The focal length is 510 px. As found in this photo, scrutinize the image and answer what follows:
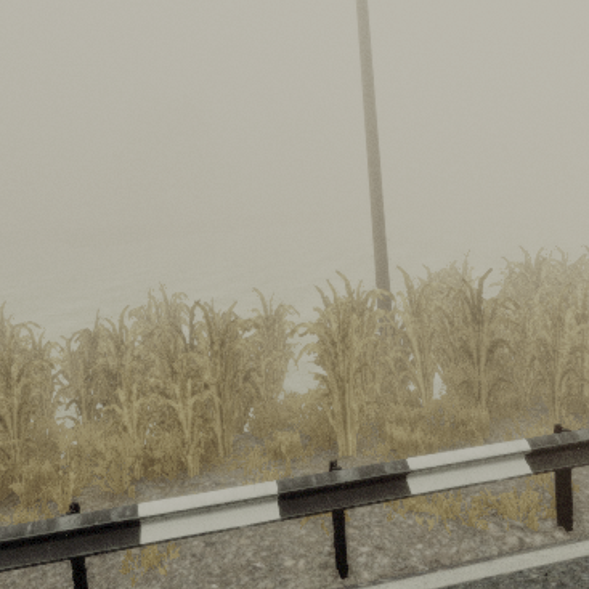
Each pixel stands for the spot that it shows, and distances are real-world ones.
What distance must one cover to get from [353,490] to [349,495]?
0.05 meters

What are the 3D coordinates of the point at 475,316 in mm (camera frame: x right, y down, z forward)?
(2376, 259, 6902)

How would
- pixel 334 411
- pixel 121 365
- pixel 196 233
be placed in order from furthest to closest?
pixel 196 233 → pixel 121 365 → pixel 334 411

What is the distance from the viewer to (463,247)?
31726 millimetres

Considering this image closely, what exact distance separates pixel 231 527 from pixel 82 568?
1.20 meters

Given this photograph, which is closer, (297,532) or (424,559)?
(424,559)

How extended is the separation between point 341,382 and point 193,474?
200 cm

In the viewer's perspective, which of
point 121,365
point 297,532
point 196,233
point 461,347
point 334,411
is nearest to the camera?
point 297,532

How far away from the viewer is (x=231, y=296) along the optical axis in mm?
20869

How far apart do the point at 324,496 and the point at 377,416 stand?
10.8ft

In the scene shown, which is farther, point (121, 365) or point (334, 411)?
point (121, 365)

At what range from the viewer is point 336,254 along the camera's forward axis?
34117mm

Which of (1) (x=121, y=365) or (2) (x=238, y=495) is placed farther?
(1) (x=121, y=365)

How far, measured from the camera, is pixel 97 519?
3702mm

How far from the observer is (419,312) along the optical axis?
7.41 meters

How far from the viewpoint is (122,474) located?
5815mm

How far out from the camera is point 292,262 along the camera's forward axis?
31351 mm

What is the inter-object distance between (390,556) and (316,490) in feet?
3.73

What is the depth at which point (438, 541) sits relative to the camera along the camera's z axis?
15.7 ft

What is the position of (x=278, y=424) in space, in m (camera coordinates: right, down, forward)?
(-0.24, 1.78, 7.45)
